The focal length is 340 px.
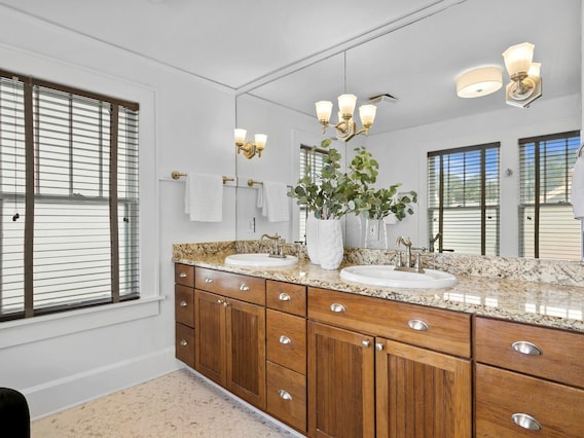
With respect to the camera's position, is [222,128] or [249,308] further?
[222,128]

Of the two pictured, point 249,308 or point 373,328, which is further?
point 249,308

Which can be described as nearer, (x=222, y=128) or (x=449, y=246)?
(x=449, y=246)

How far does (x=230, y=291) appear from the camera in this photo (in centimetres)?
211

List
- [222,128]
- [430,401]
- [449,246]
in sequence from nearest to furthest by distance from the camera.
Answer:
[430,401] → [449,246] → [222,128]

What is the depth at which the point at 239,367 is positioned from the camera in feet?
6.75

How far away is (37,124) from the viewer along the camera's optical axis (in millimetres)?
2103

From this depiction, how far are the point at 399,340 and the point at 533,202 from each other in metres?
0.90

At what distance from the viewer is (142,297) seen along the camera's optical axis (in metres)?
2.54

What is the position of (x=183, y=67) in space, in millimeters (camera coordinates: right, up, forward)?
(-842, 1181, 2691)

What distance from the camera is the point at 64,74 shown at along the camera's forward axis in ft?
7.19

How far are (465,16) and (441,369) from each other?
5.69ft

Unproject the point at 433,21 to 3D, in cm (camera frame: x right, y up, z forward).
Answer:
(78, 109, 185)

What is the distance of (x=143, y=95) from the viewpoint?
254 centimetres

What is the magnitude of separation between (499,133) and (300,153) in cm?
133

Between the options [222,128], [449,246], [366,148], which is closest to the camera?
[449,246]

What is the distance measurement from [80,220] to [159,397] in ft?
4.18

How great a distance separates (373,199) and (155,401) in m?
1.90

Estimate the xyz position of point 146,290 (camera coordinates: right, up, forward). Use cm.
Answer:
(-107, -53, 256)

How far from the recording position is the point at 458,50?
1.85 m

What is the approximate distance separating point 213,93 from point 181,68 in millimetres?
330

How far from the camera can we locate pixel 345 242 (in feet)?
7.36

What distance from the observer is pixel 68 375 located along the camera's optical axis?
2214 millimetres
